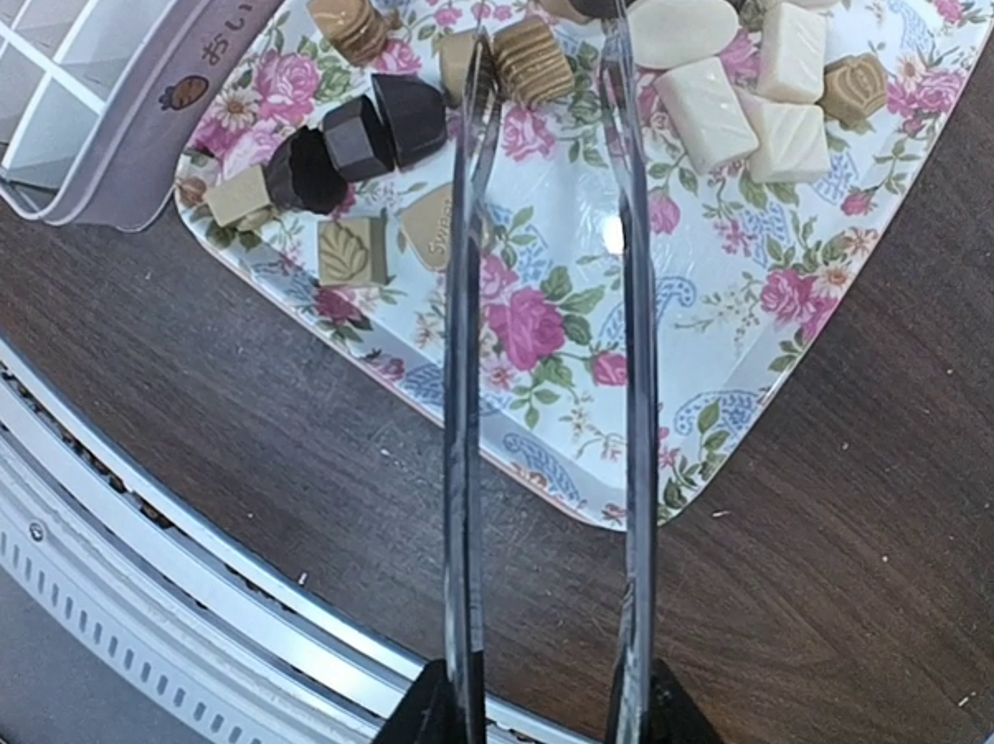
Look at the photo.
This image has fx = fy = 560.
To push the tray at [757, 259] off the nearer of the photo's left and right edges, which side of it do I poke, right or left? left
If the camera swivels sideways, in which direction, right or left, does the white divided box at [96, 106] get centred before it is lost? left
